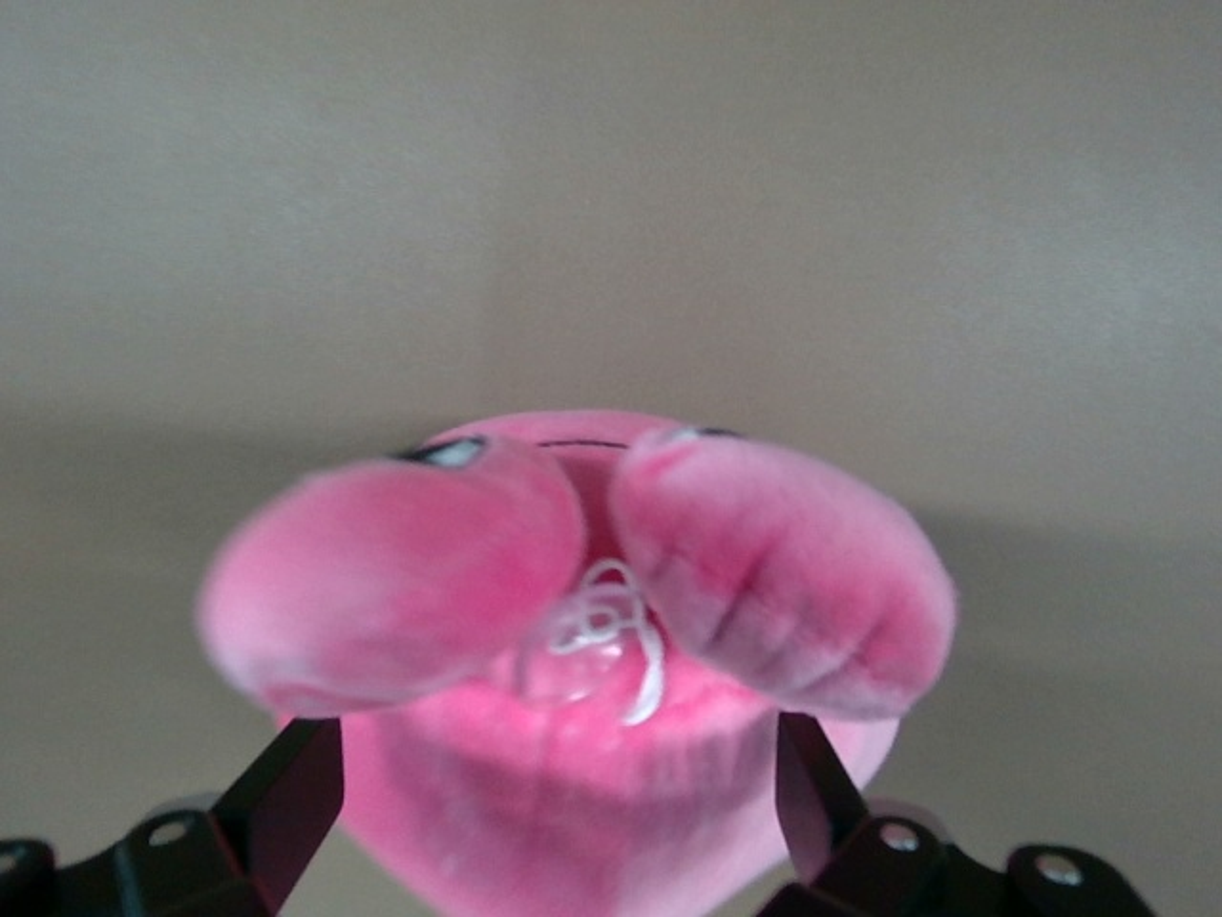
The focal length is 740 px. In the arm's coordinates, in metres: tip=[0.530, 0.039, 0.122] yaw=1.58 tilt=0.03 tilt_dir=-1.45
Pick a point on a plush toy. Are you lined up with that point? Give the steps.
Plush toy: at (558, 616)
Spot straight below the gripper: (577, 669)
Error right in the picture ≈ -0.005 m
Error up in the picture ≈ 0.015 m
Picture right, in the arm's axes = (cos(yaw), sin(yaw)) = (cos(1.58), sin(1.58)) = (-0.009, 1.000)
Picture up, in the arm's axes = (-sin(yaw), cos(yaw)) = (-1.000, -0.009)
Move = error right · picture right + error up · picture up = -0.005 · (-0.009, 1.000) + 0.015 · (-1.000, -0.009) = (-0.015, -0.005) m
Goal = tip + move = (0.530, 0.039) + (-0.015, -0.005) = (0.515, 0.034) m
Distance to move = √((-0.015)² + (-0.005)²) = 0.016 m
Lined up (within 0.02 m)? 0.016 < 0.02, so yes
